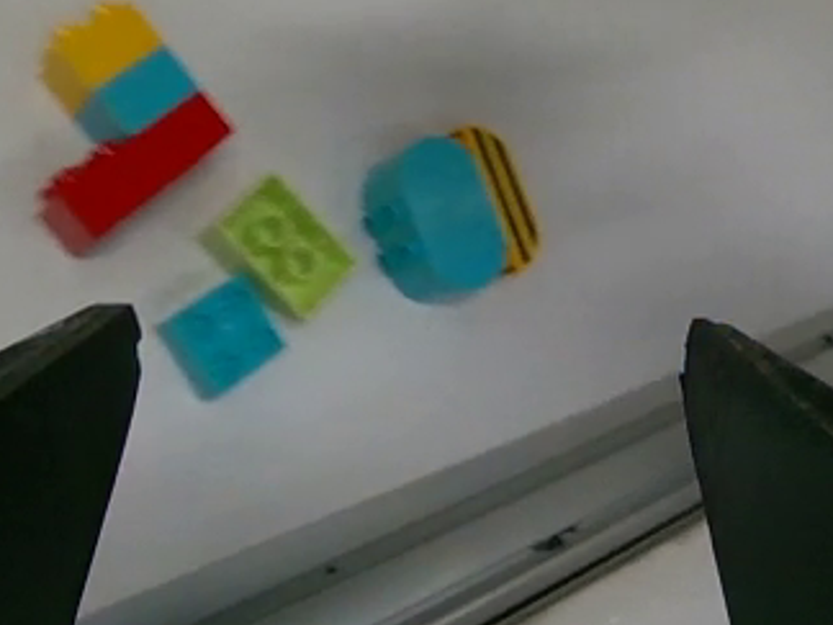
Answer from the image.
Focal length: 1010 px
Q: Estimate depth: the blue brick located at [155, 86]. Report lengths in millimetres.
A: About 338 mm from the camera.
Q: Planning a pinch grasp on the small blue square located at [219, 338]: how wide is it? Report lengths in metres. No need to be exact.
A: Looks like 0.03 m.
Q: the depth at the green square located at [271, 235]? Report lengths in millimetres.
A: 363 mm from the camera.
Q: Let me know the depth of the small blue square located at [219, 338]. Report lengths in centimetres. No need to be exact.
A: Looks like 34 cm.
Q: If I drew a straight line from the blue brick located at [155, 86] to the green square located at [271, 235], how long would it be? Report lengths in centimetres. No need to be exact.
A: The distance is about 7 cm.
